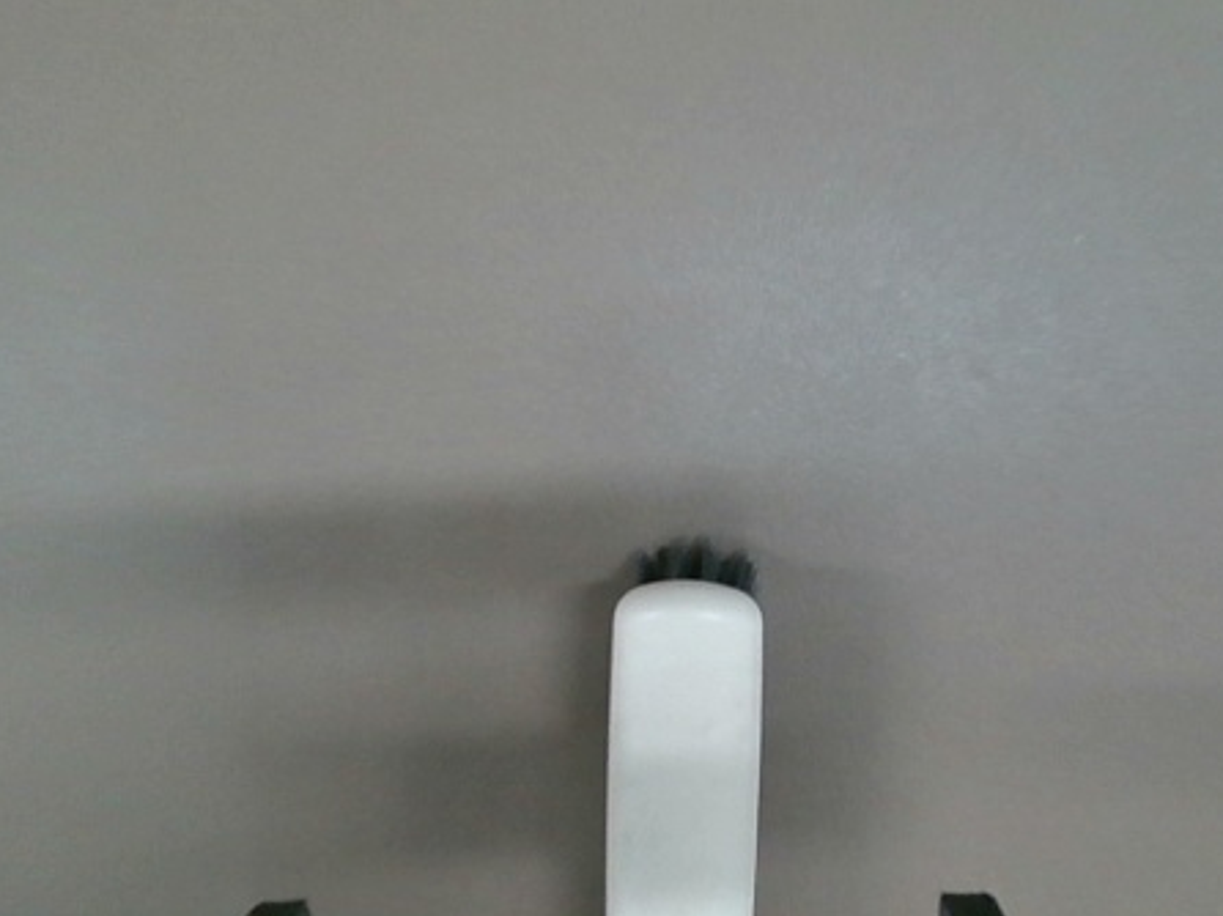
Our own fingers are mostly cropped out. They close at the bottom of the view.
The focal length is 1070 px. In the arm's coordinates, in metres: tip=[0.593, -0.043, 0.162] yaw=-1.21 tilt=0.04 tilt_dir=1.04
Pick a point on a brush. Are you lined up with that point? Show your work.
Brush: at (686, 632)
Going straight down, the gripper lands at: (661, 728)
Gap right in the image ≈ 0.007 m
Gap up in the image ≈ 0.024 m
Image right, in the arm's axes = (cos(yaw), sin(yaw)) = (cos(-1.21), sin(-1.21)) = (0.353, -0.936)
Image up, in the arm's axes = (-sin(yaw), cos(yaw)) = (0.936, 0.353)
Move = gap right * image right + gap up * image up = 0.007 * (0.353, -0.936) + 0.024 * (0.936, 0.353) = (0.025, 0.002) m
Goal = tip + move = (0.593, -0.043) + (0.025, 0.002) = (0.618, -0.041) m
Distance to move = sqrt(0.025^2 + 0.002^2) = 0.025 m
Lined up (within 0.02 m)? 0.025 >= 0.02, so no
